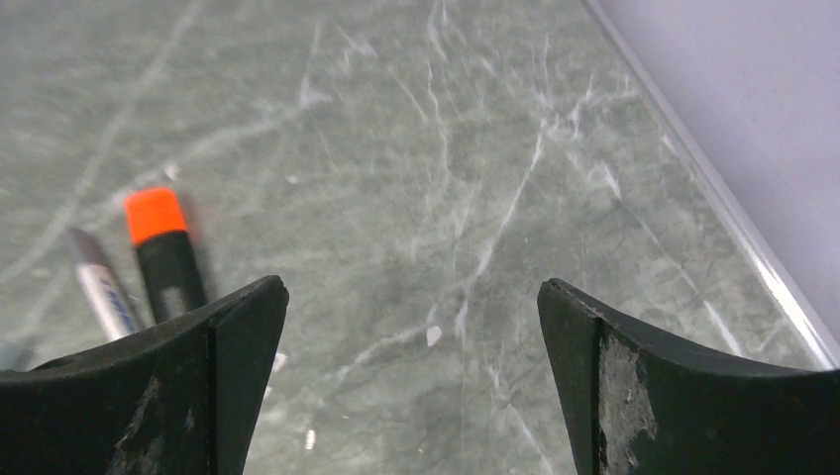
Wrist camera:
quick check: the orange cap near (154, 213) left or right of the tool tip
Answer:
left
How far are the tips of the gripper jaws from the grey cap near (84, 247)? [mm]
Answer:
about 202 millimeters
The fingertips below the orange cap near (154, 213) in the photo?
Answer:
yes
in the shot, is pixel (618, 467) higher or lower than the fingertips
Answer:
lower
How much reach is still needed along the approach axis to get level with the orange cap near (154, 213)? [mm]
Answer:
about 78 millimeters
